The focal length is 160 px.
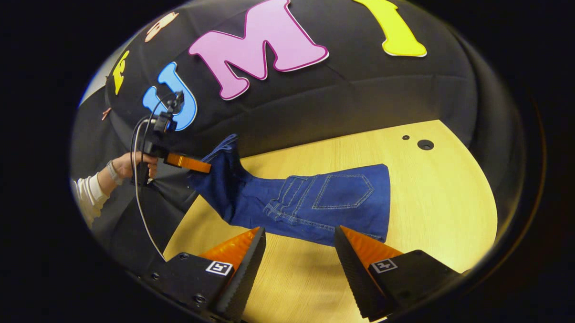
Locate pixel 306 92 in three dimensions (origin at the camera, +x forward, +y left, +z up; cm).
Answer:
(38.8, -5.2, 22.3)

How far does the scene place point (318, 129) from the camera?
1.577 feet

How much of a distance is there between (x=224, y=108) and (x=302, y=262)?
538 mm

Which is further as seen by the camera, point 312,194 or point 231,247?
point 312,194

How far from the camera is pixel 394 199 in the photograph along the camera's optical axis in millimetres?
242

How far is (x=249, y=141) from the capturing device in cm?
55.3

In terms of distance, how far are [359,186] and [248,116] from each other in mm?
407

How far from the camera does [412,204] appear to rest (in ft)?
0.686

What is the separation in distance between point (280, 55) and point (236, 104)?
0.742 ft

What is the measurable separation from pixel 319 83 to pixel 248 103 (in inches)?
8.94

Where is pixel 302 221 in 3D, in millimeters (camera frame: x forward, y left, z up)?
(297, -30, -143)

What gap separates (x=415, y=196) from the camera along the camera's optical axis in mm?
216

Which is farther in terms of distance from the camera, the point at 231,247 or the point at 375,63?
the point at 375,63

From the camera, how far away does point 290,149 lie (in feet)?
1.891

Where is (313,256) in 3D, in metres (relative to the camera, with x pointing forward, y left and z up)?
(0.232, -0.047, -0.202)

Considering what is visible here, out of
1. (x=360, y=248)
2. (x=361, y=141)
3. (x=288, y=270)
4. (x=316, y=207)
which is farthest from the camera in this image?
(x=361, y=141)

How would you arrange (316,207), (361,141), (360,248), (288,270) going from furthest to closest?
(361,141) → (316,207) → (288,270) → (360,248)

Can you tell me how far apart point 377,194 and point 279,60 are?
0.437 m

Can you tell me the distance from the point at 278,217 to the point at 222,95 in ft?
1.460

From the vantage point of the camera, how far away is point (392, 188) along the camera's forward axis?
263mm

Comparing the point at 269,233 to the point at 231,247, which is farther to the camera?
the point at 269,233

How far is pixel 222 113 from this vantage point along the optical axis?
473 mm

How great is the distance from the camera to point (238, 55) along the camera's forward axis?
1.058ft
